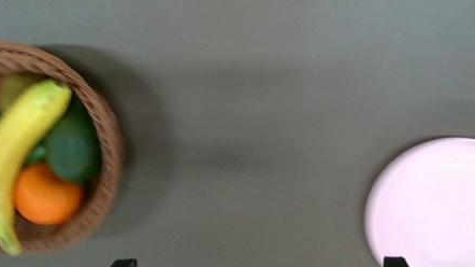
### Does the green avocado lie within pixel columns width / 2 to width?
no

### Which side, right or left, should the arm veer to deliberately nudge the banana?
left

